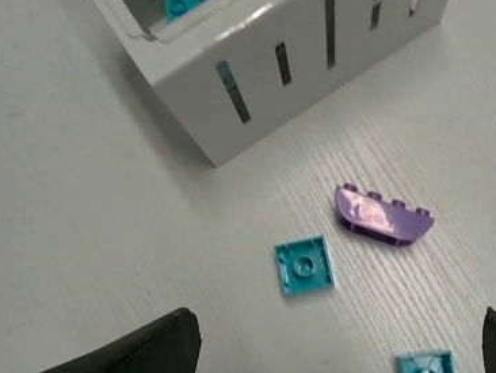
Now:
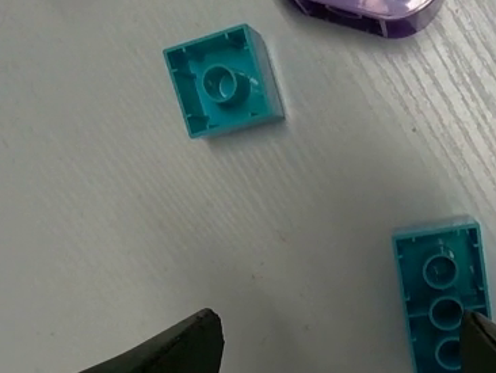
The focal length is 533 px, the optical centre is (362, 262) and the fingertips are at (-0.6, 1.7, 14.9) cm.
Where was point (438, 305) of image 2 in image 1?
out of view
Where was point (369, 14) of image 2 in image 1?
[391, 235]
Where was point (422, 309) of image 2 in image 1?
out of view
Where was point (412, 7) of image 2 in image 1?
[416, 234]
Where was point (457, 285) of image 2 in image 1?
out of view
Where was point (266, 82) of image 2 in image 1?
[328, 267]
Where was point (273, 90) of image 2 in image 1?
[330, 271]
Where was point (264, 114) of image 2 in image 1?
[324, 284]
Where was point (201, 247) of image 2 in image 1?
[270, 366]
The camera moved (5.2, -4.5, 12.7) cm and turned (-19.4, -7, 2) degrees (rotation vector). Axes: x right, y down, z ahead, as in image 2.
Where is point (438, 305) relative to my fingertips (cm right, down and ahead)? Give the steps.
Same point in image 1: out of view, so can't triangulate
Depth ≈ 19.8 cm
Right of the camera = (x − centre x) × depth ÷ focal length = (438 − 362) × 19.8 ÷ 533 = 2.8 cm
Down from the camera = (y − centre y) × depth ÷ focal length = (305 − 262) × 19.8 ÷ 533 = 1.6 cm
From the fingertips = (right, down, depth) − fingertips = (2.8, 1.6, 19.8) − (-0.6, 1.7, 14.9) = (3.4, -0.1, 4.9) cm
Between the fingers? no
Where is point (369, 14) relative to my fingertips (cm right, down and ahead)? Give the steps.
Same point in image 1: (391, 235)
Lens distortion: small
With the camera's turn undone = (391, 235) rotated by (19.4, 7, -2) degrees = (458, 39)
Disparity in x = 458 − 369 = 89 px
Pixels from centre = 458 − 362 = 96 px
Depth = (focal length × move right − pixels from centre × move ahead) ÷ disparity = (533 × 5.2 − 96 × 12.7) ÷ 89 = (2771.6 − 1219.2) ÷ 89 = 1552.4 ÷ 89 = 17.4 cm
Right of the camera = (x − centre x) × depth ÷ focal length = (369 − 362) × 17.4 ÷ 533 = 0.2 cm
Down from the camera = (y − centre y) × depth ÷ focal length = (14 − 262) × 17.4 ÷ 533 = -8.1 cm
From the fingertips = (right, down, depth) − fingertips = (0.2, -8.1, 17.4) − (-0.6, 1.7, 14.9) = (0.8, -9.8, 2.5) cm
Between the fingers? no
